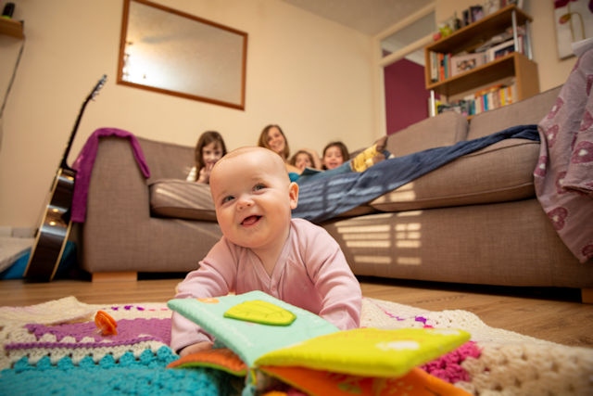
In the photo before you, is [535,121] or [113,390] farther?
[535,121]

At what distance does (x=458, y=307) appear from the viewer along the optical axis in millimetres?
942

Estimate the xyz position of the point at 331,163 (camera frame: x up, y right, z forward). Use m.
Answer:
(0.25, 0.26, 2.67)

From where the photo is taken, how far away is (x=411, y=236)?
1.39m

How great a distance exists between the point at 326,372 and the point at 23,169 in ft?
8.70

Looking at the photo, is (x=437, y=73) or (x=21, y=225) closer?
(x=21, y=225)

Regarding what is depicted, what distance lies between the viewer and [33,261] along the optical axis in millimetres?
1478

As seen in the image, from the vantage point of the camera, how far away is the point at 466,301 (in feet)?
3.36

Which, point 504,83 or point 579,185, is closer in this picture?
point 579,185

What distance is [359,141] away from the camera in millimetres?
3961

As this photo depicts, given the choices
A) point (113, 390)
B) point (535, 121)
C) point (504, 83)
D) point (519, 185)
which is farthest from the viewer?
point (504, 83)

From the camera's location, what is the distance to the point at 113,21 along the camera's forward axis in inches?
104

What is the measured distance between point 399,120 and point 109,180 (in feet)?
13.1

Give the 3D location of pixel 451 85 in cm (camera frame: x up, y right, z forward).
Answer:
(98, 135, 313)

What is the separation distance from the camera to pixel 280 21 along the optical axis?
3.52 m

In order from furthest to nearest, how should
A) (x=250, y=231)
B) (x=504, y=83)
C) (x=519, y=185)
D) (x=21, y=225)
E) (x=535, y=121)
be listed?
(x=504, y=83), (x=21, y=225), (x=535, y=121), (x=519, y=185), (x=250, y=231)

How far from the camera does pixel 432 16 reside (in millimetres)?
3809

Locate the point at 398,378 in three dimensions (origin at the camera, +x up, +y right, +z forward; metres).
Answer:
(-0.17, 0.10, 0.33)

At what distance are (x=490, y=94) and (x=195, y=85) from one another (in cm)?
233

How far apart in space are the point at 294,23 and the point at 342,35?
634 millimetres

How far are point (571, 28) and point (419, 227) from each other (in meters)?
2.11

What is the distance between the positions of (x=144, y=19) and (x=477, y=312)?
2.96m

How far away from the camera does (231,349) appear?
14.1 inches
